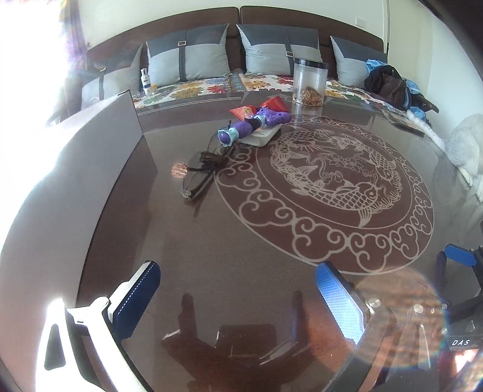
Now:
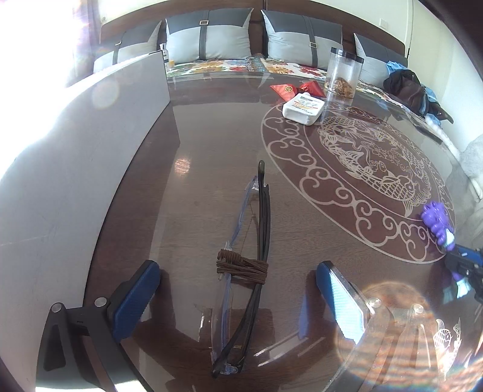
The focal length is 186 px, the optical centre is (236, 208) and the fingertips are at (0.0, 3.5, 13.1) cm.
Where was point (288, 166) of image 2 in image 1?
[231, 193]
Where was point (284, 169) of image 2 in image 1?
[227, 196]
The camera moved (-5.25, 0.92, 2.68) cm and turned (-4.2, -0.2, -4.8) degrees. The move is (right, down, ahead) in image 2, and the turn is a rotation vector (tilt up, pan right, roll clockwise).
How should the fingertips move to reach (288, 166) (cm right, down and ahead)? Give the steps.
Match in image 1: (231, 193)
Lens distortion: small
Corrected for the turn = (231, 193) rotated by (4.2, 0.2, 4.8) degrees = (233, 179)
Parallax in x = 233 − 288 = -55 px
Pixels from centre = 233 − 236 = -3 px
Depth = (focal length × move right − pixels from centre × move ahead) / parallax = (186 × (-5.25) − (-3) × 2.68) / (-55) = (-976.5 − (-8.04)) / (-55) = -968.46 / (-55) = 17.6 cm
Right of the camera ≈ 5.2 cm
Down from the camera ≈ -4.2 cm
From the fingertips = (right, down, depth) − fingertips = (5.2, -4.2, 17.6) − (0.0, 3.5, 13.1) = (5.2, -7.7, 4.5) cm
Between the fingers? no
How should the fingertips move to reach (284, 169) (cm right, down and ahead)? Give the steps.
Match in image 1: (227, 196)
Lens distortion: small
Corrected for the turn = (227, 196) rotated by (4.2, 0.2, 4.8) degrees = (229, 182)
Parallax in x = 229 − 284 = -55 px
Pixels from centre = 229 − 236 = -7 px
Depth = (focal length × move right − pixels from centre × move ahead) / parallax = (186 × (-5.25) − (-7) × 2.68) / (-55) = (-976.5 − (-18.76)) / (-55) = -957.74 / (-55) = 17.4 cm
Right of the camera ≈ 4.7 cm
Down from the camera ≈ -3.9 cm
From the fingertips = (right, down, depth) − fingertips = (4.7, -3.9, 17.4) − (0.0, 3.5, 13.1) = (4.7, -7.4, 4.3) cm
Between the fingers? no
